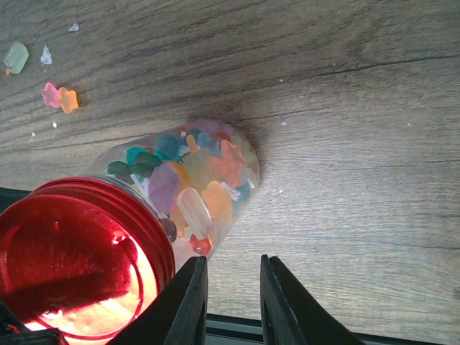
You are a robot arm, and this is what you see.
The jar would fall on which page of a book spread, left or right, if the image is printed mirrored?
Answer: right
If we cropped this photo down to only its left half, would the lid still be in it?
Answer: yes
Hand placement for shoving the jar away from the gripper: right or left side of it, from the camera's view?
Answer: right
